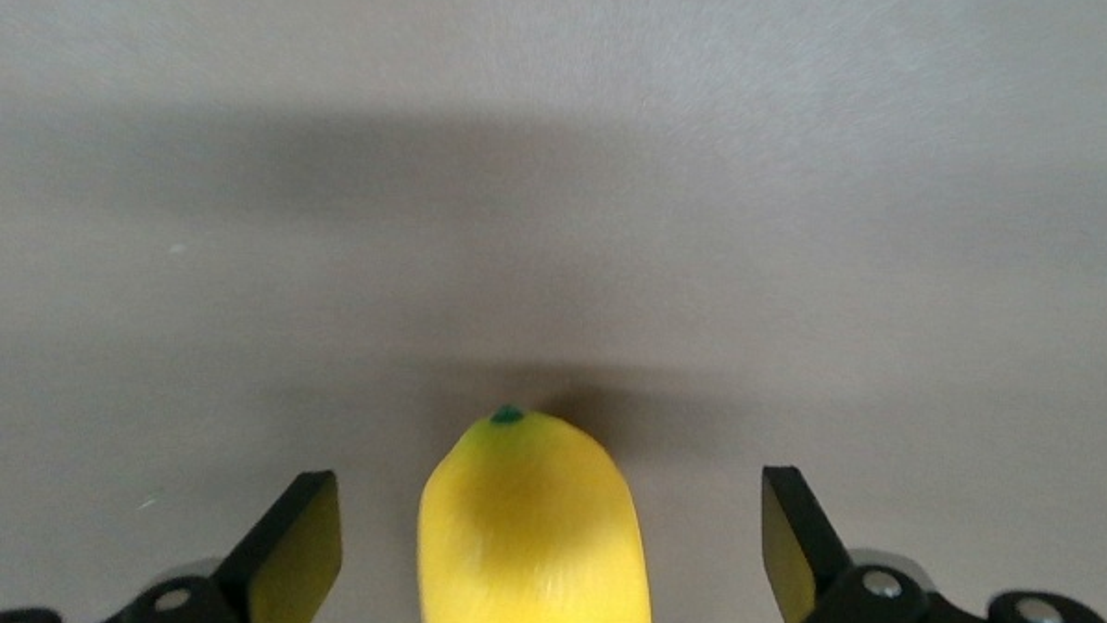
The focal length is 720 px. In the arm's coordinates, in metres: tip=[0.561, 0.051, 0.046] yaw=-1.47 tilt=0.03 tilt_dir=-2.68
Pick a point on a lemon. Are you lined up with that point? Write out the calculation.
Lemon: pixel (533, 570)
Going straight down, the gripper lands at: (554, 445)
Offset right in the image ≈ -0.004 m
Offset up in the image ≈ -0.021 m
Image right, in the arm's axes = (cos(yaw), sin(yaw)) = (cos(-1.47), sin(-1.47)) = (0.101, -0.995)
Image up, in the arm's axes = (-sin(yaw), cos(yaw)) = (0.995, 0.101)
Move = offset right * image right + offset up * image up = -0.004 * (0.101, -0.995) + (-0.021) * (0.995, 0.101) = (-0.021, 0.002) m
Target = tip + move = (0.561, 0.051) + (-0.021, 0.002) = (0.540, 0.053) m
Distance to move = sqrt((-0.021)^2 + 0.002^2) = 0.021 m
Lined up (within 0.02 m)? 0.021 >= 0.02, so no
